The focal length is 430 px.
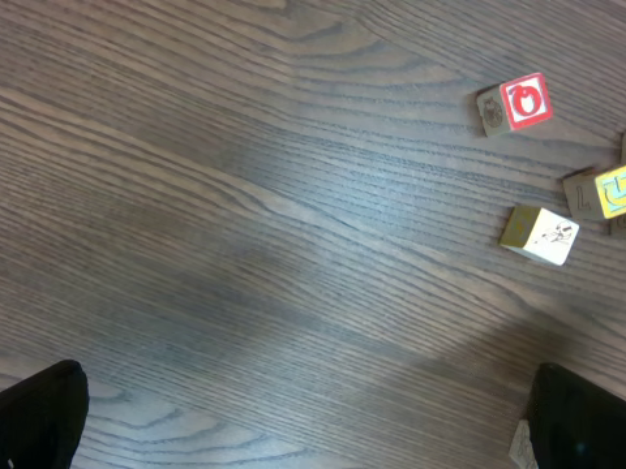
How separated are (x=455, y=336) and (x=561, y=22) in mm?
234

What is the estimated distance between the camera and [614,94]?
0.309 meters

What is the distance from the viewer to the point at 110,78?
0.265 meters

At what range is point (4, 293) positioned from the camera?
267 millimetres

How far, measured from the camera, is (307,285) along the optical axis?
29.1cm

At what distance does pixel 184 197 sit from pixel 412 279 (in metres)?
0.166

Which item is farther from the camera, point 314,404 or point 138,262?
point 314,404

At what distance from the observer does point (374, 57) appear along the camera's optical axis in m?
0.285

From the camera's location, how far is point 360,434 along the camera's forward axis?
30.4 centimetres

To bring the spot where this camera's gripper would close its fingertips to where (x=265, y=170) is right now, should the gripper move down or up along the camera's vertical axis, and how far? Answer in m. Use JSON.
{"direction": "up", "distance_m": 0.077}

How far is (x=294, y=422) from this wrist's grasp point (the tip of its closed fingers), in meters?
0.226

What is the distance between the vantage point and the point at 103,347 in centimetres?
27.7

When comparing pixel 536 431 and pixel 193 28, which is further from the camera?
pixel 193 28

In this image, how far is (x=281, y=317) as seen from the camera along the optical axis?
0.291m

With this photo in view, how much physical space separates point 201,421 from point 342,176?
19.4 cm

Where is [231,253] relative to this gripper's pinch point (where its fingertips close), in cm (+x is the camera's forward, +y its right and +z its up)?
(18.8, -5.1, 2.1)

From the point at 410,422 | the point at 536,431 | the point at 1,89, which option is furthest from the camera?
the point at 410,422

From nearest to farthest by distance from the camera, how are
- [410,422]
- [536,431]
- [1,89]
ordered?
1. [536,431]
2. [1,89]
3. [410,422]

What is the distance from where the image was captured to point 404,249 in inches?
11.72

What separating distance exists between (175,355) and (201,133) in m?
0.149

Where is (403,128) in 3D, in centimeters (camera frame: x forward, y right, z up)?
(29.1, 6.2, 7.3)

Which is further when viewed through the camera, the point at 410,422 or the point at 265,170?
the point at 410,422

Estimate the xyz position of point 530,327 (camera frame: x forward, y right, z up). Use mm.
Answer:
(314, 160, -69)

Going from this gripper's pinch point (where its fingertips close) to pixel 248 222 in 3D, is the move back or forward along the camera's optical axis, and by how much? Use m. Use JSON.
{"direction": "forward", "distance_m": 0.188}

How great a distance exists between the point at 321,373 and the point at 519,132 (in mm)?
220

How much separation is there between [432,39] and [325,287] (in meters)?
0.184

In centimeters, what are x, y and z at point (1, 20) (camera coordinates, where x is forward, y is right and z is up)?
(25.5, -19.3, 13.3)
